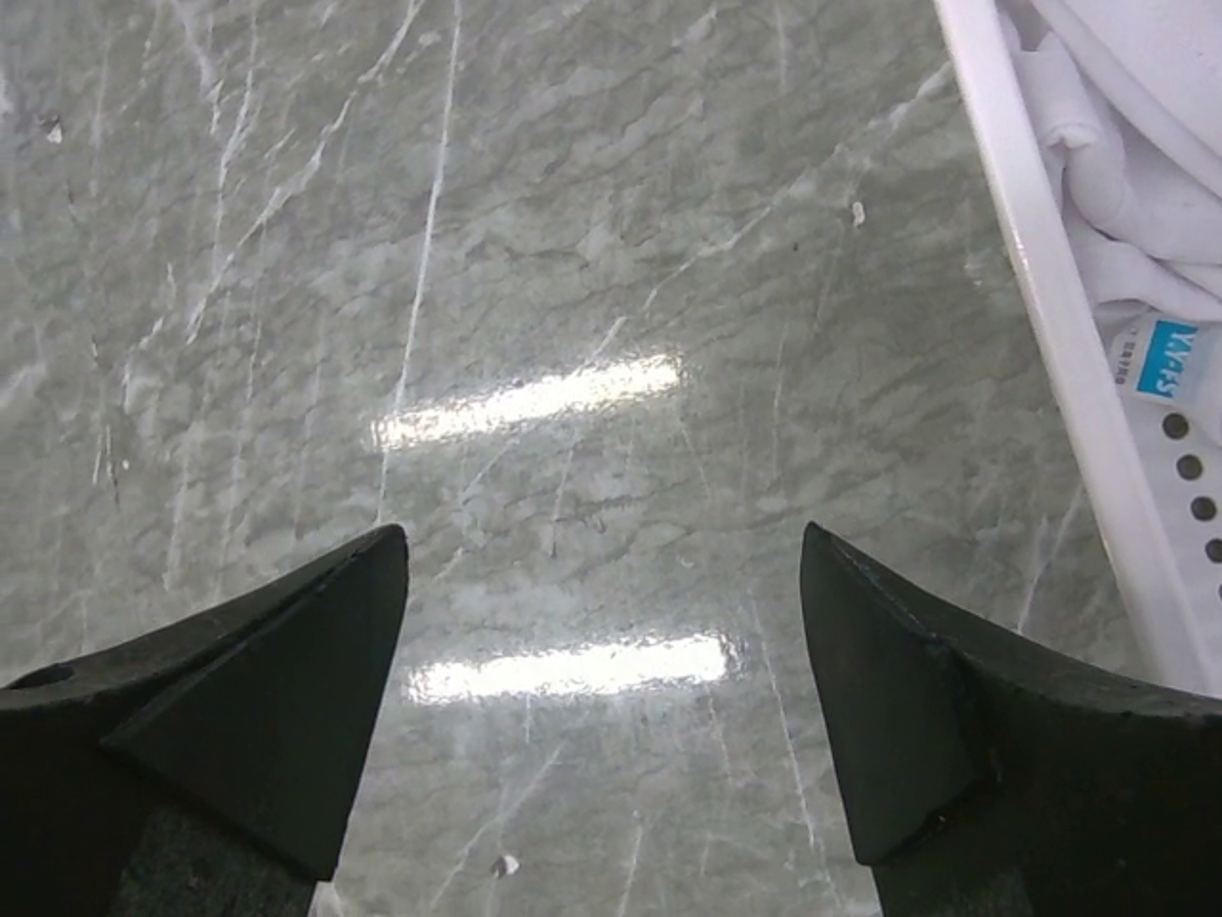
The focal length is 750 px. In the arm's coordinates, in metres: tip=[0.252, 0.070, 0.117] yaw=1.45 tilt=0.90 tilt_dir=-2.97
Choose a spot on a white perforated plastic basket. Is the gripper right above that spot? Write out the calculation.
White perforated plastic basket: pixel (1037, 268)
Where the gripper would land: (725, 503)
Gap right in the picture ≈ 0.081 m
Gap up in the picture ≈ 0.054 m
Picture right, in the arm's axes = (cos(yaw), sin(yaw)) = (cos(1.45), sin(1.45)) = (0.121, 0.993)
Picture up, in the arm's axes = (-sin(yaw), cos(yaw)) = (-0.993, 0.121)
Move = gap right × picture right + gap up × picture up = 0.081 × (0.121, 0.993) + 0.054 × (-0.993, 0.121) = (-0.044, 0.087) m
New position = tip + move = (0.252, 0.070) + (-0.044, 0.087) = (0.208, 0.157) m
Length of the move = √((-0.044)² + 0.087²) = 0.097 m
Lined up (within 0.02 m)? 0.097 ≥ 0.02, so no
